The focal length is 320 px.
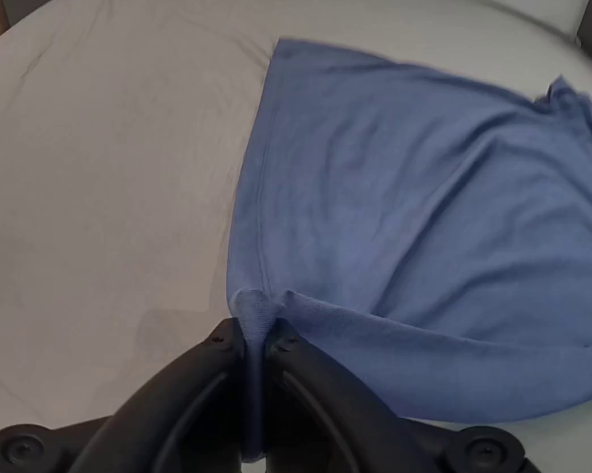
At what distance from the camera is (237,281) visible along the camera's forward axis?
0.722ft

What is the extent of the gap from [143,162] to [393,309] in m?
0.24

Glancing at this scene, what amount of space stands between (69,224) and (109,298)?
7.9cm

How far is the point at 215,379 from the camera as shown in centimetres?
7.9

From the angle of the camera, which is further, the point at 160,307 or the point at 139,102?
the point at 139,102

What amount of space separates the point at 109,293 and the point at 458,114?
1.417 feet

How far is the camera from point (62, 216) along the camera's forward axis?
22.3 cm

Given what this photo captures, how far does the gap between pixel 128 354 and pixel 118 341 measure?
1.1 centimetres

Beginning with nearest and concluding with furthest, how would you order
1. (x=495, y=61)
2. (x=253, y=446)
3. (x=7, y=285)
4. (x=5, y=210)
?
(x=253, y=446)
(x=7, y=285)
(x=5, y=210)
(x=495, y=61)

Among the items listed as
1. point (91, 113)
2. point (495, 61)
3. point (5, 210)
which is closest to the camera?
point (5, 210)

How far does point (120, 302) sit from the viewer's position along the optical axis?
199 mm

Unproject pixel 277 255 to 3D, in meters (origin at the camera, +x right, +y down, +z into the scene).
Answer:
(-0.013, 0.014, 0.234)

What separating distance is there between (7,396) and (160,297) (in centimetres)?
13.9

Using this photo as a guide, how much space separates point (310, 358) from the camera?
88mm

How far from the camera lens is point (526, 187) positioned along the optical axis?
1.033 feet

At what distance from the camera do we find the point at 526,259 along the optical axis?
255 mm

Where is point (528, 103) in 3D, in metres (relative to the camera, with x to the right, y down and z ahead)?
(0.399, -0.200, 0.423)

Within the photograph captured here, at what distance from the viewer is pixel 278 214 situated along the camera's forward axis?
25.4cm

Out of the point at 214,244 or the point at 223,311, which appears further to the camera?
the point at 214,244

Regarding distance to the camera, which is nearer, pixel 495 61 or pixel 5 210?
pixel 5 210

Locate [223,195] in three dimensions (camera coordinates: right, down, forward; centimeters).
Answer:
(-5.9, -3.4, 25.9)

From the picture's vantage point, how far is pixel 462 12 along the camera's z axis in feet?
2.27

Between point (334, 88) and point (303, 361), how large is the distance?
34.8cm
